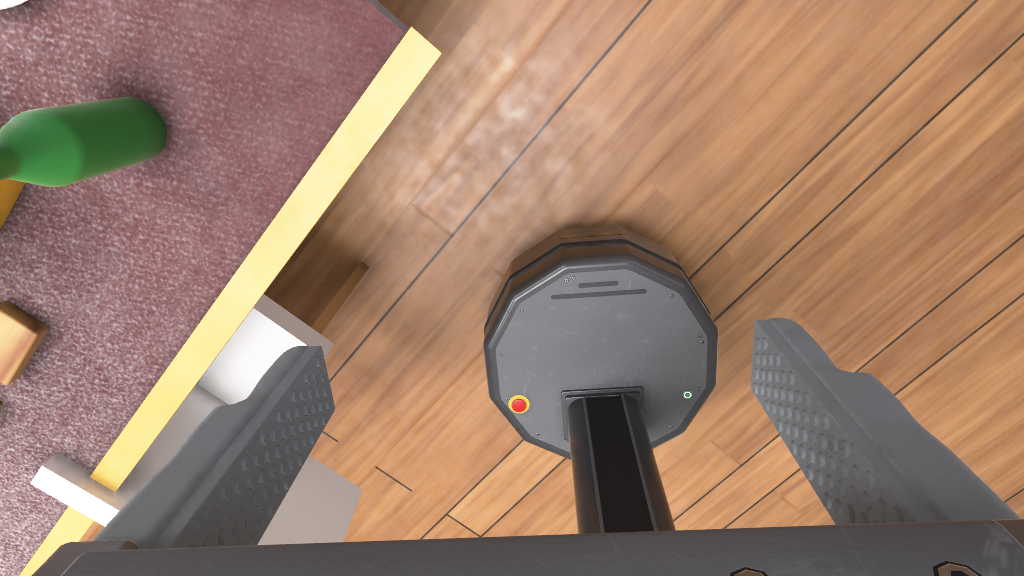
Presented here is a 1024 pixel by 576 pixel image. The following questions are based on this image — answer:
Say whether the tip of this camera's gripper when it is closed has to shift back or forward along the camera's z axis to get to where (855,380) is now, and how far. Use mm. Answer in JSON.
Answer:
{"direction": "back", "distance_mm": 40}

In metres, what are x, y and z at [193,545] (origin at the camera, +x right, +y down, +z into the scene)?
(-0.052, 0.042, 0.101)

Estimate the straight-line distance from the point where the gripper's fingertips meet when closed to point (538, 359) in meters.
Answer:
1.19

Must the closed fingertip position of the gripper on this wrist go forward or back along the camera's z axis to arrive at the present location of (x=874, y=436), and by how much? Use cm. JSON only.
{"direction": "back", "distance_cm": 5.7}

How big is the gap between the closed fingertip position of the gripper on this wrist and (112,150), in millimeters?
612

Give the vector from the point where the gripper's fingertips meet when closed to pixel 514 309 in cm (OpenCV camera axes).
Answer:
(-0.1, 2.5, 113.9)

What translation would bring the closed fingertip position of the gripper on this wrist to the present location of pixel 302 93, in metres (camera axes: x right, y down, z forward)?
(-0.236, -0.234, 0.513)

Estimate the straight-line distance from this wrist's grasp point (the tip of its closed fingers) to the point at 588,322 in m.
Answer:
1.16

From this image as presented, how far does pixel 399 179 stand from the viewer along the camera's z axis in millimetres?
1467

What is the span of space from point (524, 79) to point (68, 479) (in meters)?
1.10

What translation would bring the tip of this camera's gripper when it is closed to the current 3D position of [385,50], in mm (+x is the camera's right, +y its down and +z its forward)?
(-141, -274, 494)

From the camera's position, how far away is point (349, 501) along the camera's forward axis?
3.829ft

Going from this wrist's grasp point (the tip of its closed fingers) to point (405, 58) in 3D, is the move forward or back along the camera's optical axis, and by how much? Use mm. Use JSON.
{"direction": "forward", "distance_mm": 489}

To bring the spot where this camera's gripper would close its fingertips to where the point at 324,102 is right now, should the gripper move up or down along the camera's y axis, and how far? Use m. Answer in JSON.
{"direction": "up", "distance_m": 0.225}

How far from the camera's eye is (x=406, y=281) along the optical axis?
5.131 ft

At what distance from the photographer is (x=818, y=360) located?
132 millimetres

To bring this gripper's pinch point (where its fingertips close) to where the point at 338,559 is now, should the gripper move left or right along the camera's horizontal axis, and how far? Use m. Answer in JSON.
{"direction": "left", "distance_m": 0.027}

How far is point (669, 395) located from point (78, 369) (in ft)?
3.54

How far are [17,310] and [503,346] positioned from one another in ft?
2.72

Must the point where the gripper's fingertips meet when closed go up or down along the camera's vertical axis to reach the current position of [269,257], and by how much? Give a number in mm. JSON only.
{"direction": "up", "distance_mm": 57}
